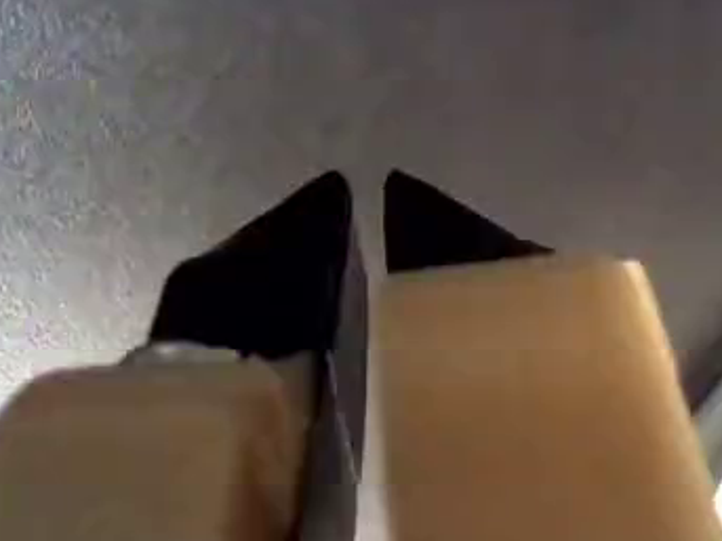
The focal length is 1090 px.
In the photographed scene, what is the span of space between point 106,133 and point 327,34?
0.050 metres

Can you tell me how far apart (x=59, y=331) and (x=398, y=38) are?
96mm

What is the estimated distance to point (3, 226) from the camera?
0.703ft

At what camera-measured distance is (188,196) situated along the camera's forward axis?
0.234 metres

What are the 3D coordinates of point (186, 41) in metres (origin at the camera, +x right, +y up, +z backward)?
(-0.033, 0.044, -0.214)

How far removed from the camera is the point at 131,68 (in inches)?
8.31

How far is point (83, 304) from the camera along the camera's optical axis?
0.234m

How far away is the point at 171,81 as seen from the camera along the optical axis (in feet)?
0.712

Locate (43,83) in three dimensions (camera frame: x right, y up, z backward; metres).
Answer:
(-0.057, 0.034, -0.203)

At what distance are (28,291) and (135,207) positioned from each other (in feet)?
0.089

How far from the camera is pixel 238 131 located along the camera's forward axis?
23.2cm

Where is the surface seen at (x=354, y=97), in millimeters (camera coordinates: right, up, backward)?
(-1, 38, -244)

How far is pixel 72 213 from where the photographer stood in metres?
0.221

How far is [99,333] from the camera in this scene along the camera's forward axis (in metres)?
0.241

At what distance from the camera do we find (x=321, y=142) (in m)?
0.245
